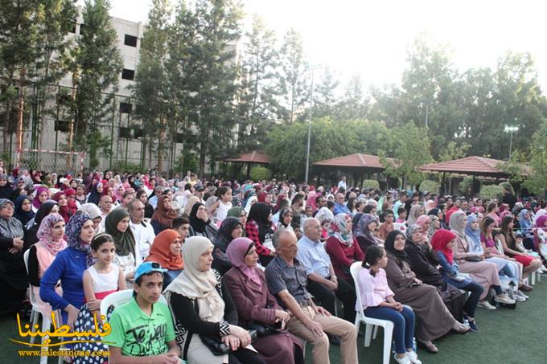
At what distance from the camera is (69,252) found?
131 inches

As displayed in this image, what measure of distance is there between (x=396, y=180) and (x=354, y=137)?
3485 mm

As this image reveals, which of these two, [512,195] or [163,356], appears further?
[512,195]

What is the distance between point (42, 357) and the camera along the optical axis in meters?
3.35

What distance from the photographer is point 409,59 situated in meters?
34.1

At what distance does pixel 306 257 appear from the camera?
15.4 feet

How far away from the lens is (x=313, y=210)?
8.38m

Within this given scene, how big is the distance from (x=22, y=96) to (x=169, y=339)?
20.2 meters

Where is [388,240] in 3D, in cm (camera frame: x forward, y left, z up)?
(484, -124, -64)

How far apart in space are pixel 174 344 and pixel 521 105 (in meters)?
36.3

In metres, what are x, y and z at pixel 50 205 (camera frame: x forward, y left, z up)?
(4.73, 2.36, -0.25)

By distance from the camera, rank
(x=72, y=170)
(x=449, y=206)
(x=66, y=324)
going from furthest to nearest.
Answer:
(x=72, y=170) > (x=449, y=206) > (x=66, y=324)

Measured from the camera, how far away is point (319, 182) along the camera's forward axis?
2550cm

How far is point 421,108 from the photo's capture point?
33.7 meters

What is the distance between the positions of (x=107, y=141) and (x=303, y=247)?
2169 centimetres

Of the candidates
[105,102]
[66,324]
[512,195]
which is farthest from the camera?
[105,102]

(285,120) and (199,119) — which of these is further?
(285,120)

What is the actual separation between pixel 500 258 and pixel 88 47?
820 inches

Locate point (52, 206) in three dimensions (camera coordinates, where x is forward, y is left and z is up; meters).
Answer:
(4.72, 2.33, -0.26)

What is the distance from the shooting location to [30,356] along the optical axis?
3.59 meters

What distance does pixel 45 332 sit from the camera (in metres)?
3.32

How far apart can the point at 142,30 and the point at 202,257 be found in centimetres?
3042

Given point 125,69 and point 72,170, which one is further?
point 125,69
